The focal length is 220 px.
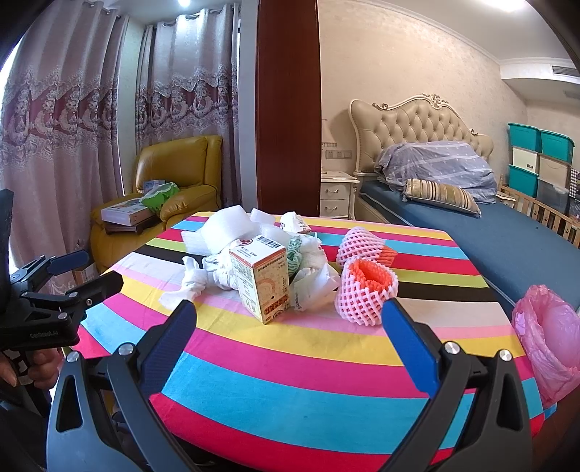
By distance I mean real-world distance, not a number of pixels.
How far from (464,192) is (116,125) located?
8.854 feet

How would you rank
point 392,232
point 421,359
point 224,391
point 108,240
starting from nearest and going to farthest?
point 421,359 → point 224,391 → point 392,232 → point 108,240

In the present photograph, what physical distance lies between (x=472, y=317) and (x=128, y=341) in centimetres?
52.3

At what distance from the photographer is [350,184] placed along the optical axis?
178.1 centimetres

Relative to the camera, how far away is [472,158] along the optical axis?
4.685 feet

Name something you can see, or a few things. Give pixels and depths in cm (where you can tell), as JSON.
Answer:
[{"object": "carton", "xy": [262, 278], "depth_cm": 25.5}, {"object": "pink bag", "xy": [551, 334]}]

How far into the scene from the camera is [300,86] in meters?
0.756

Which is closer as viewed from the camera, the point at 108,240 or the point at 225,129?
the point at 108,240

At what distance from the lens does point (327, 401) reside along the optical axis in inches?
7.04

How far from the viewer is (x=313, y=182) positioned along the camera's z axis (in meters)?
0.928

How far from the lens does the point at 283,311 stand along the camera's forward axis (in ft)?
0.998

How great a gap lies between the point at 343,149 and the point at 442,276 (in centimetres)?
187.5

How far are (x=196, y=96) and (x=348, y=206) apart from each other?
1.710 metres

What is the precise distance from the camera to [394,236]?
521mm

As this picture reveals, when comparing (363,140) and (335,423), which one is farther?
(363,140)

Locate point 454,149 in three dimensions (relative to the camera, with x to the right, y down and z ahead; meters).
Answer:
(1.472, -0.798, 1.478)

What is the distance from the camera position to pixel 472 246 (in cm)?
72.0

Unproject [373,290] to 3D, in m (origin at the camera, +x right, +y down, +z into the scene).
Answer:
(0.097, 0.060, 0.243)
